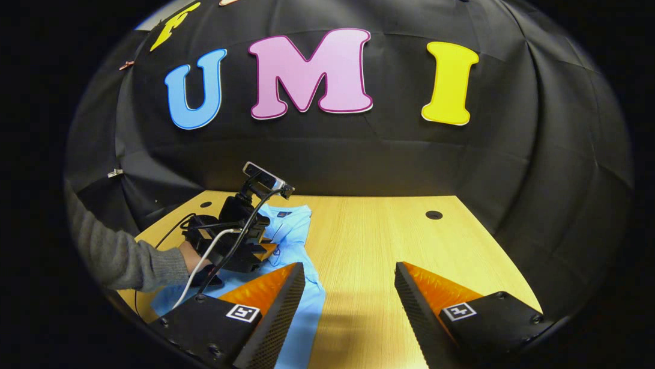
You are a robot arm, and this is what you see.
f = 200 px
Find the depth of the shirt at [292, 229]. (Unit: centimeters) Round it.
48 centimeters
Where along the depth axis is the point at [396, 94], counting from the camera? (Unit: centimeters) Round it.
46 centimeters
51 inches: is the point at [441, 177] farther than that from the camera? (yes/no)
No
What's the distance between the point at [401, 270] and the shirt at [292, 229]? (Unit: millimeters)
396 millimeters
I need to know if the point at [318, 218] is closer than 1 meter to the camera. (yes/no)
Yes
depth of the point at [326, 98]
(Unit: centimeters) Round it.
48 centimeters
